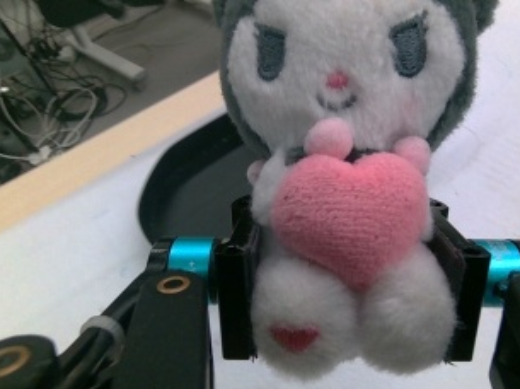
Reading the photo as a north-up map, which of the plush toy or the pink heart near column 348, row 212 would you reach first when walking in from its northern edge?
the plush toy
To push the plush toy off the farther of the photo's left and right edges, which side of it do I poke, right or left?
right
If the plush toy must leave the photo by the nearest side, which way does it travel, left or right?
right
